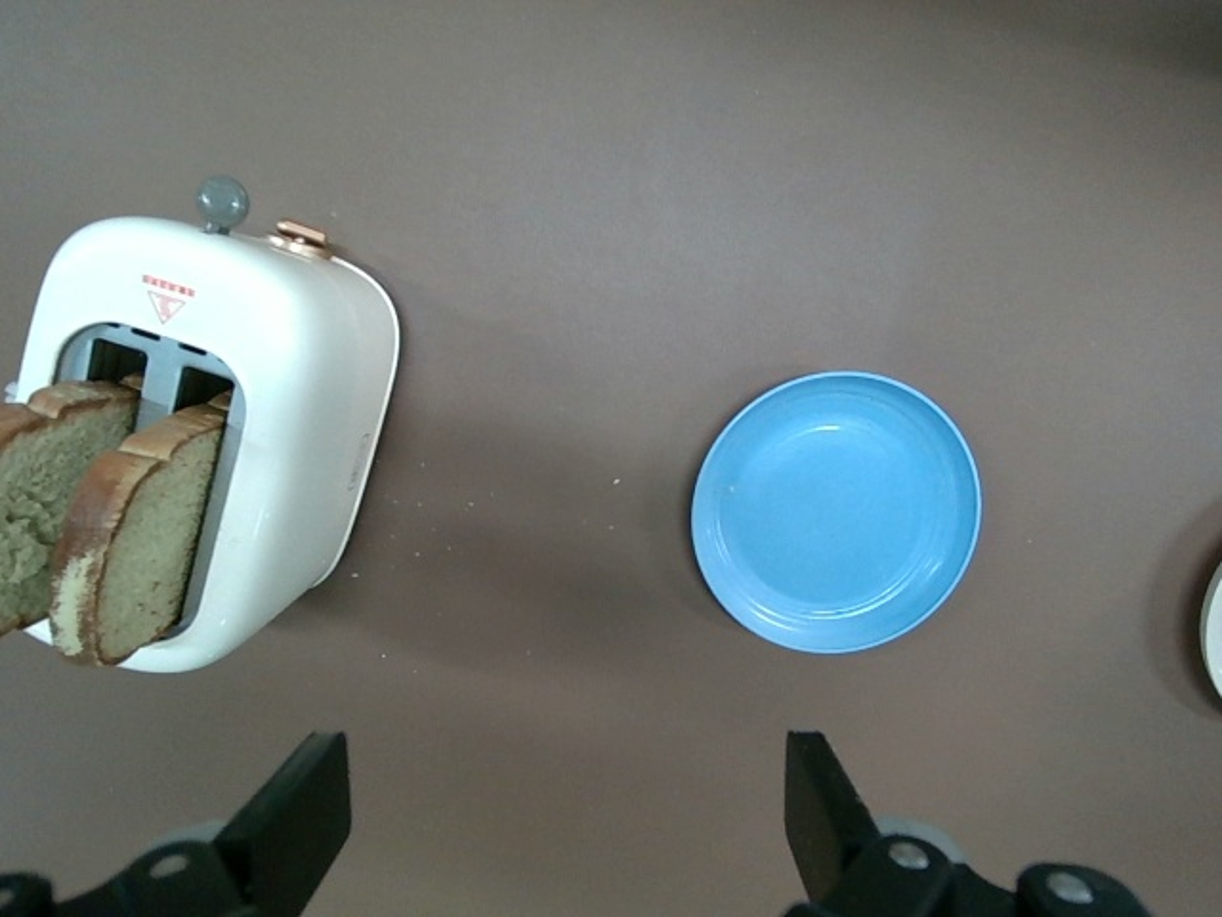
Q1. If you guide a person sharing the camera's view toward the toaster by clock directions, with 12 straight ahead, is it closer to 9 o'clock or 3 o'clock? Answer in JSON.
A1. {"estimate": "9 o'clock"}

Q2. Hit the toaster from its left side, as seen in the image: would it move toward the picture's middle? Answer in JSON.
A2. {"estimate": "yes"}

